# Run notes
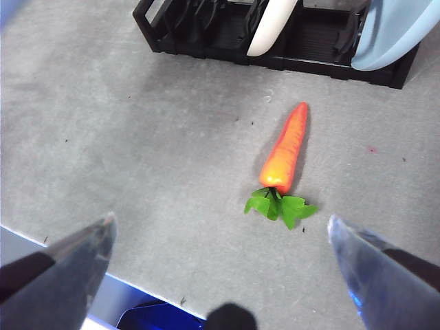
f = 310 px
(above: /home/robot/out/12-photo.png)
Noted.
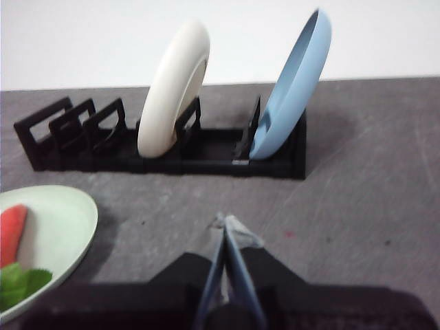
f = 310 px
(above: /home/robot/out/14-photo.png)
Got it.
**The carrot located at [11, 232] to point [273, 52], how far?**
61.9 cm.

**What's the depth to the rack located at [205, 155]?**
45.5 cm.

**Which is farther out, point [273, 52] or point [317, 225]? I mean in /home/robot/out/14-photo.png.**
Point [273, 52].

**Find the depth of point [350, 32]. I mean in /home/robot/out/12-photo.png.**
44.0 cm.

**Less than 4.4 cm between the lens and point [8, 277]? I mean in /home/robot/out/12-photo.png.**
No.

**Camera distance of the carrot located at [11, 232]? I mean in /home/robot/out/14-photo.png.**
31.1 cm.

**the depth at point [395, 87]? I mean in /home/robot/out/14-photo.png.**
63.3 cm.

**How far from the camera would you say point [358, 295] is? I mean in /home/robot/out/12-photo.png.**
11.2 cm.

